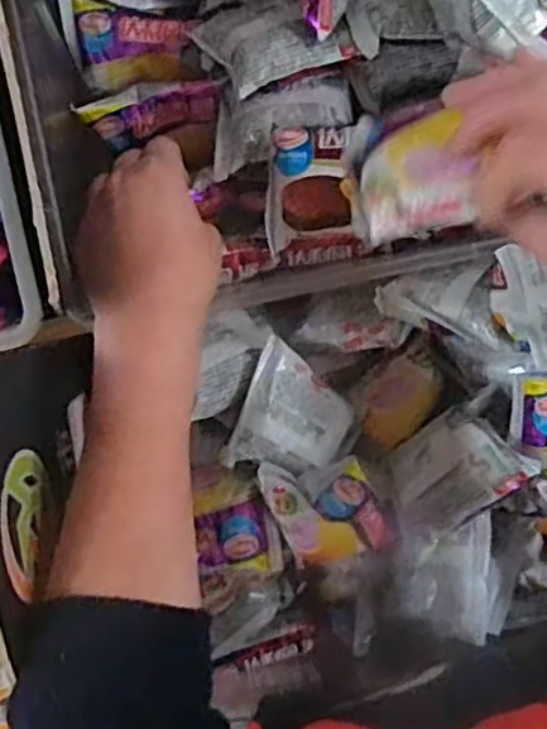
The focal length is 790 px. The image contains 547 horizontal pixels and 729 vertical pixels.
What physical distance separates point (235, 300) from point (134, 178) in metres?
0.109

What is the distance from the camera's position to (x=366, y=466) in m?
0.537

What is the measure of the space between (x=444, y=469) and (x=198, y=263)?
0.198m

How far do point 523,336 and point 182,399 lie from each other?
0.624ft

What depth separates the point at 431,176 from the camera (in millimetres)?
351

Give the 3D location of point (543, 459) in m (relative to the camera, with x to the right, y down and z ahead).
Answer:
(0.155, 0.052, 0.464)

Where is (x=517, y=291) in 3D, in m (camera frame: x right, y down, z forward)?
(0.133, -0.041, 0.430)

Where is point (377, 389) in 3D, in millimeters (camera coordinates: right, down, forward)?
(70, 15, 538)

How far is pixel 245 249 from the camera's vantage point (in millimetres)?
484

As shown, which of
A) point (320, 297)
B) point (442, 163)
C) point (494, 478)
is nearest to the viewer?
point (442, 163)

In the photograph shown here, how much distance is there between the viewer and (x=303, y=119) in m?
0.469

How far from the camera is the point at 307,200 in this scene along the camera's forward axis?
1.495 feet

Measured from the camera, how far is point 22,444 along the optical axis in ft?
1.239

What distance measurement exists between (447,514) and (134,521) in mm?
217

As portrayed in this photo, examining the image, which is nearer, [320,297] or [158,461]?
[158,461]

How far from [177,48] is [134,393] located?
261mm

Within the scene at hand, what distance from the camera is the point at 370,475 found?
53.6 centimetres

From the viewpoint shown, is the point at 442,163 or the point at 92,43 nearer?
the point at 442,163

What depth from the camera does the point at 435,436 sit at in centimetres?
49.2

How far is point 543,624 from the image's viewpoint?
22.32 inches

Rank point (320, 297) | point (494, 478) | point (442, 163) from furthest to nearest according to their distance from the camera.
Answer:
point (320, 297) > point (494, 478) > point (442, 163)

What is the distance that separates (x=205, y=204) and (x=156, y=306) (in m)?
0.118
